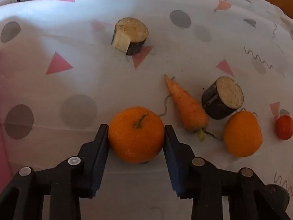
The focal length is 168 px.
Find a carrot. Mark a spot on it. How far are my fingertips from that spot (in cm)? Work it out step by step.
Where the fingertips would meet: at (134, 129), depth ≈ 13.1 cm
Carrot: at (185, 105), depth ≈ 13.5 cm
Forward = object depth - fingertip depth = 13.5 - 13.1 = 0.4 cm
Right of the fingertips ≈ 4.2 cm
Down from the fingertips ≈ -1.8 cm
Straight-line distance = √(forward² + right² + down²) = √(0.4² + 4.2² + (-1.8)²) = 4.6 cm
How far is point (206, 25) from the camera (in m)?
0.211
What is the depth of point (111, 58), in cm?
16.2
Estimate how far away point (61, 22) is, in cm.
17.1
